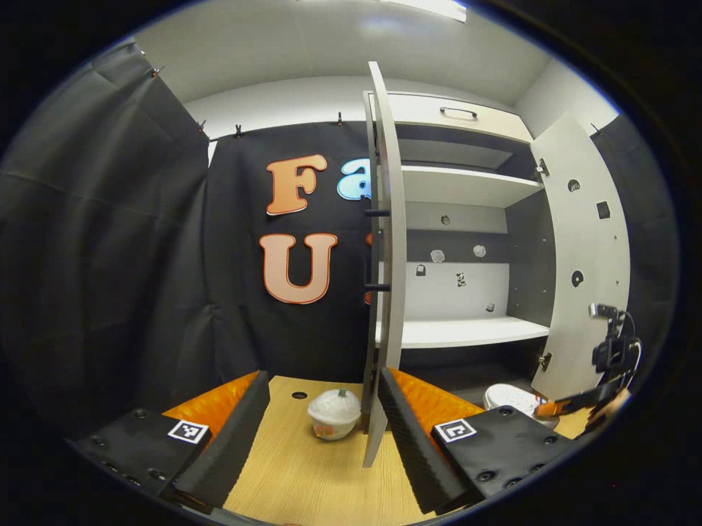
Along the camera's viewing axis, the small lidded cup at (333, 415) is 0.484 m out.
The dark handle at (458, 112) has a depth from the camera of 0.508 m.
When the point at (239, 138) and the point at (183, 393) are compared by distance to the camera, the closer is the point at (183, 393).
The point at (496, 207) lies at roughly 0.748 m from the camera.
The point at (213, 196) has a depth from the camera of 0.938 m.
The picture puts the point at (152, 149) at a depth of 0.562 m.
